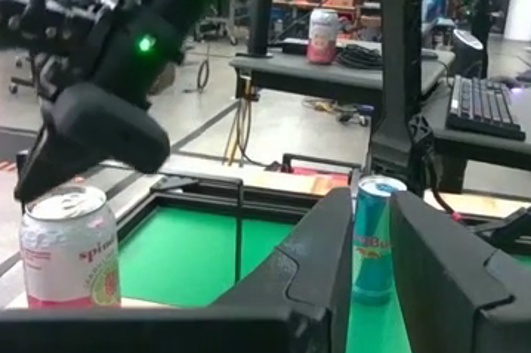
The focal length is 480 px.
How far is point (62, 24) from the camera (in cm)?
28.6
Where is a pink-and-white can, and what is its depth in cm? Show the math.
Location: (70, 247)
Endpoints: (19, 248), (117, 243)
Size in the image = √((117 − 19)² + (248 − 243)²) = 98 px
True size ≈ 6.8 cm
Depth = focal length × true size / size in the image = 480 × 6.8 / 98 = 33.3 cm
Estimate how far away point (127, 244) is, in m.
0.60
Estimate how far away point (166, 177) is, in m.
0.76
